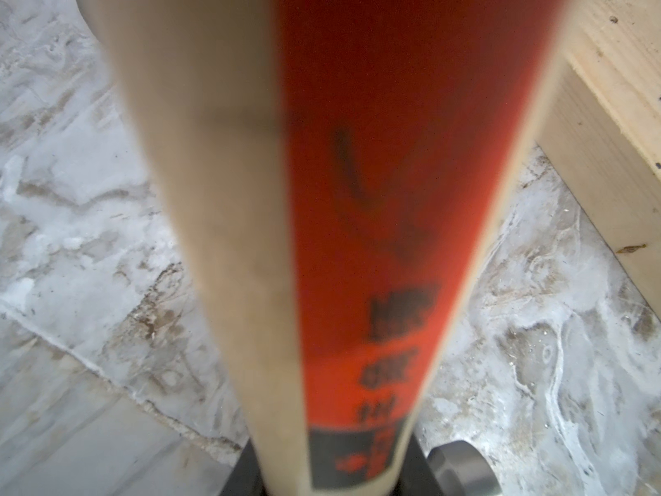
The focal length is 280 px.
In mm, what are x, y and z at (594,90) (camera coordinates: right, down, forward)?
(140, -78, 159)

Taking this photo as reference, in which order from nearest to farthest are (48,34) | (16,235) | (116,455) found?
(116,455)
(16,235)
(48,34)

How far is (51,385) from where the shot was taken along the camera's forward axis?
13.6 cm

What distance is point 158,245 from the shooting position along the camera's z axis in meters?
0.16

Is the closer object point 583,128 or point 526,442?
point 526,442

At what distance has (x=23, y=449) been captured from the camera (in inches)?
5.01

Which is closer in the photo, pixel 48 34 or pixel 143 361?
pixel 143 361

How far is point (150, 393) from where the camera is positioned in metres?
0.14

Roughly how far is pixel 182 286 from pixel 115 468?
88mm

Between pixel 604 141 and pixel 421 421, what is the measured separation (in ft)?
0.56

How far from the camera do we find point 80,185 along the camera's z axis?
0.543 feet

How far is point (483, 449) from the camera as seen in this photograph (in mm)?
143

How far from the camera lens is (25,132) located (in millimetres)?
172

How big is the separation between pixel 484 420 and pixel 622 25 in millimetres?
223

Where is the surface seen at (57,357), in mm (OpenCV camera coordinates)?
(-146, 55, 140)

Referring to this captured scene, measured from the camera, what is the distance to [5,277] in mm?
148

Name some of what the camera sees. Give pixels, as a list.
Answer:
- orange-and-black label (381, 240)

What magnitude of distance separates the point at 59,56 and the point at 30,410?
213 millimetres
